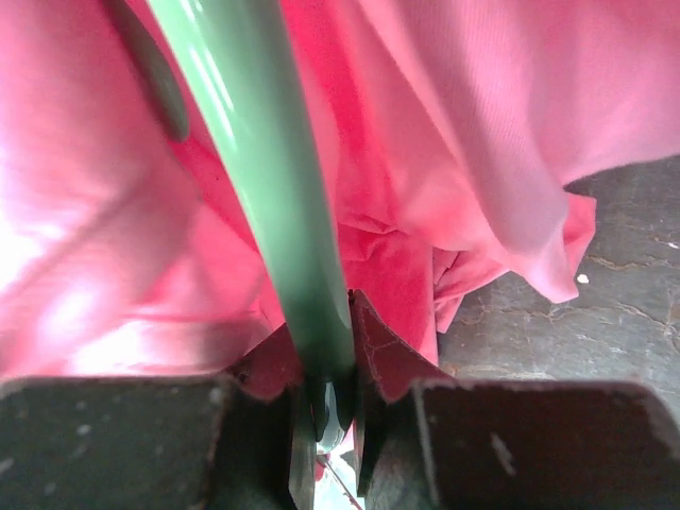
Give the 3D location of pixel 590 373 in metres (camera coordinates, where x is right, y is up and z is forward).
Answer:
(0.173, -0.081, 0.285)

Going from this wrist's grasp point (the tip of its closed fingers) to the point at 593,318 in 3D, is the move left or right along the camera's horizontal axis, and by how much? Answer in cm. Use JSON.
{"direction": "right", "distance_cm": 17.8}

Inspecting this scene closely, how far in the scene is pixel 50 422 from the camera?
32 millimetres

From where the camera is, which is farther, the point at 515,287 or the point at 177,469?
the point at 515,287

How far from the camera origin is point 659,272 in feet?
0.85

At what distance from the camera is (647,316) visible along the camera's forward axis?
26.3cm

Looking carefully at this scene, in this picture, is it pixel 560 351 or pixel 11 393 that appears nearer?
pixel 11 393

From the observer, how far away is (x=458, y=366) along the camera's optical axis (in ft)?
1.17

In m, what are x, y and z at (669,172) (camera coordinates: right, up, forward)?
(0.208, 0.053, 0.258)

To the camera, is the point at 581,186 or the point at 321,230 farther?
the point at 581,186

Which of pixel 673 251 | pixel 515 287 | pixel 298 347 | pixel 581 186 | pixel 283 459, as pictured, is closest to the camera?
pixel 283 459

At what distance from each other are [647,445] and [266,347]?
0.246ft

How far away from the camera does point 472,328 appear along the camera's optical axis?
0.35 metres

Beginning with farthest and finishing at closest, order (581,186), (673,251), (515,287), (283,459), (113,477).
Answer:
1. (515,287)
2. (581,186)
3. (673,251)
4. (283,459)
5. (113,477)

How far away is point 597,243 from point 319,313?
0.905 feet

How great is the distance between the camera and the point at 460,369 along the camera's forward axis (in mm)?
355

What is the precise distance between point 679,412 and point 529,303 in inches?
4.24

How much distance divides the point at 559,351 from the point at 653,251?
91 mm

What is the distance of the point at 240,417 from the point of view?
0.136ft

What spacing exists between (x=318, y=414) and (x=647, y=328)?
0.26 metres

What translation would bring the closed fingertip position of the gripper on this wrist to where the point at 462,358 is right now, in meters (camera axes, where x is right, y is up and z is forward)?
(0.107, -0.071, 0.204)

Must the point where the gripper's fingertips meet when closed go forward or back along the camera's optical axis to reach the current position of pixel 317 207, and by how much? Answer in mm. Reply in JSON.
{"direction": "back", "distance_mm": 82}

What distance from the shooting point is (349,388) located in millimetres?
96

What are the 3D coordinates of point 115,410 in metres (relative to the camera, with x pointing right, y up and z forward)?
(-0.018, -0.012, 0.032)

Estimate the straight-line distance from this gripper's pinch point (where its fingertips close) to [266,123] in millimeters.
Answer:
99

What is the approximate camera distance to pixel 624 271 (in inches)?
10.76

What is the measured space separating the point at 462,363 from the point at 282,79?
33.9cm
